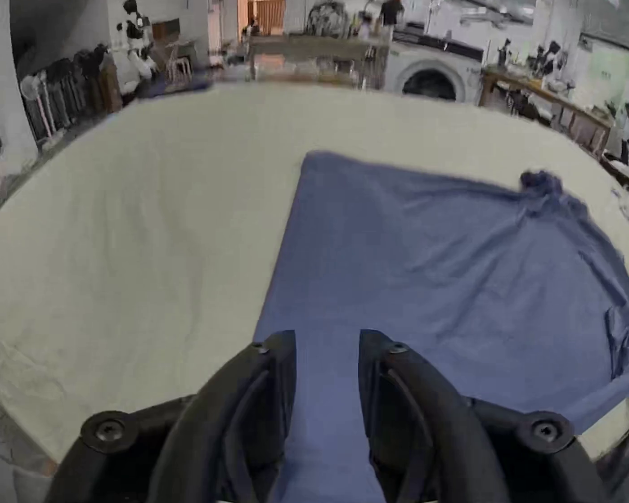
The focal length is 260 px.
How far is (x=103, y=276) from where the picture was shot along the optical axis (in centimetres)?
24.3

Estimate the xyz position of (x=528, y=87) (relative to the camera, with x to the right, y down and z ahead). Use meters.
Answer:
(1.397, -1.015, 1.020)

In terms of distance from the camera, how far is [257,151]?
0.441 metres

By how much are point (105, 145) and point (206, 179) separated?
379 mm

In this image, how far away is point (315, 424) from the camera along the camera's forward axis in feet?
0.600

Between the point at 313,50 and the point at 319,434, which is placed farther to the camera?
the point at 313,50

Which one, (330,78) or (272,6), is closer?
(330,78)

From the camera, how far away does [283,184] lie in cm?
37.9

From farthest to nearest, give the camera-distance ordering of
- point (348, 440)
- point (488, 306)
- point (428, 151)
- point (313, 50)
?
point (313, 50) → point (428, 151) → point (488, 306) → point (348, 440)

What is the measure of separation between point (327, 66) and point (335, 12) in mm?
651

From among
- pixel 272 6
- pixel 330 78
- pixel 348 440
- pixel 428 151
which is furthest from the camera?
pixel 272 6

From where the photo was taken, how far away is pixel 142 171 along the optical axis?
382 millimetres

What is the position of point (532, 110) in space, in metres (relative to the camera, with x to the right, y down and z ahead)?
(3.459, -2.105, 2.631)

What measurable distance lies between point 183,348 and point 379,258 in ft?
0.756

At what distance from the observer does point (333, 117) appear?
59.3cm

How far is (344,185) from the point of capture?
1.264 ft

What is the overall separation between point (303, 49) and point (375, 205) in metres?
1.405

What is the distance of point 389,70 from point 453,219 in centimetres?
128.3

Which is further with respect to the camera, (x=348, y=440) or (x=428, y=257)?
(x=428, y=257)

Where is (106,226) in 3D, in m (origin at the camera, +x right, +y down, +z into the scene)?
(-0.300, -0.026, 0.291)

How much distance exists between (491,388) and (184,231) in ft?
1.279

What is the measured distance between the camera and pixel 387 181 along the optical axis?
0.399 metres

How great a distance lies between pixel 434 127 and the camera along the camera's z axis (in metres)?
0.600
